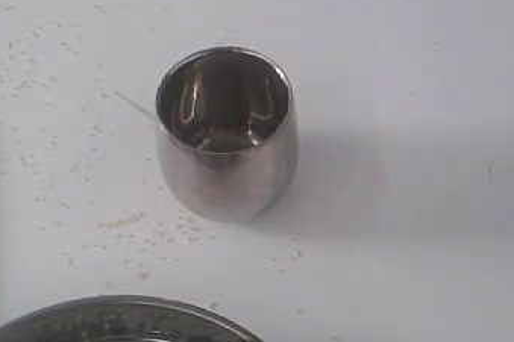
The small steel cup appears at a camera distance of 40.5 cm.
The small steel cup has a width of 6.7 cm.
